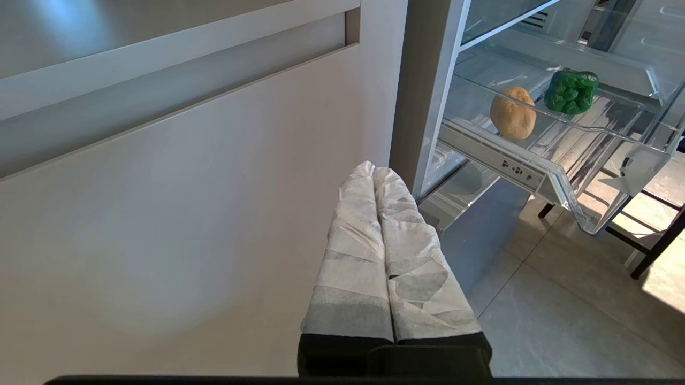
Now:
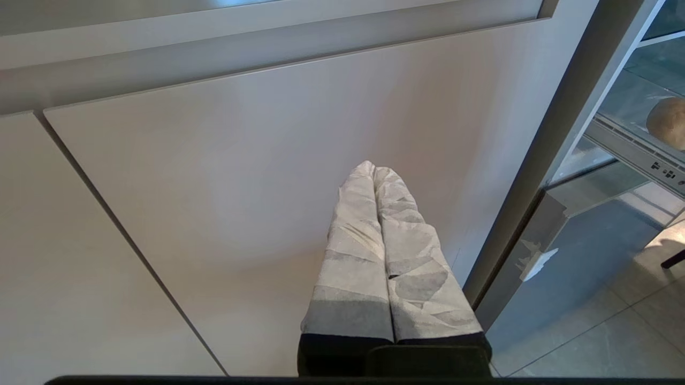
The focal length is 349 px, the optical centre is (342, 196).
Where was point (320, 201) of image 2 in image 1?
[132, 326]
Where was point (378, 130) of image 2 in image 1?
[176, 226]
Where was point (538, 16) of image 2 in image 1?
[346, 42]
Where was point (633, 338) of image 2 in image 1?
[531, 290]
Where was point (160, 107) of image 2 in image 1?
out of view
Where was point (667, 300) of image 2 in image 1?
[549, 246]
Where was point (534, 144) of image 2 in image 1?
[393, 163]
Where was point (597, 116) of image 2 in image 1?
[445, 122]
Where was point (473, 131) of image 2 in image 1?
[313, 181]
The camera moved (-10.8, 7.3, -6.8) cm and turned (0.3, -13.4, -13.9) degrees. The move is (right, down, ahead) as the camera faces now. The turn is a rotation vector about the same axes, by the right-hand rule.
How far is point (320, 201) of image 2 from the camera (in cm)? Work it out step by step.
Match in image 1: (132, 326)
Lens distortion: small
Without the rotation = (132, 326) rotated by (-0.3, 13.4, 13.9) degrees = (209, 275)
Disparity in x = 209 - 320 = -111 px
Pixels from centre = 209 - 342 = -133 px
Depth = (focal length * move right - pixels from centre * move ahead) / disparity = (349 * (-10.8) - (-133) * (-6.8)) / (-111) = (-3769.2 - 904.4) / (-111) = -4673.6 / (-111) = 42.1 cm
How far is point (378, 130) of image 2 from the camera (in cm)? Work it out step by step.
Match in image 1: (176, 226)
Lens distortion: small
Without the rotation = (176, 226) rotated by (-0.3, 13.4, 13.9) degrees = (265, 197)
Disparity in x = 265 - 378 = -113 px
Pixels from centre = 265 - 342 = -77 px
Depth = (focal length * move right - pixels from centre * move ahead) / disparity = (349 * (-10.8) - (-77) * (-6.8)) / (-113) = (-3769.2 - 523.6) / (-113) = -4292.8 / (-113) = 38.0 cm
